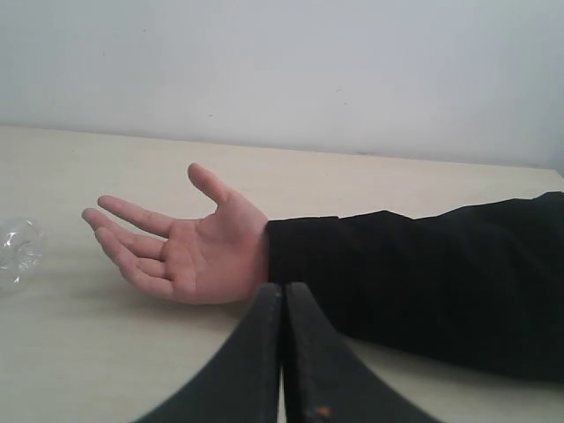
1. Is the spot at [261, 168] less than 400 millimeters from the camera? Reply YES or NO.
NO
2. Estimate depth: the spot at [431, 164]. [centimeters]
67.7 centimeters
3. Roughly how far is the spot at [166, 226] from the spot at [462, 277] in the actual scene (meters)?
0.238 meters
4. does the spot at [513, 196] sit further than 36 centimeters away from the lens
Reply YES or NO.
YES
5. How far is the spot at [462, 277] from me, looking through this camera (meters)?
0.313 meters
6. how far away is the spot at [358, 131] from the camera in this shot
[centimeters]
68.9 centimeters
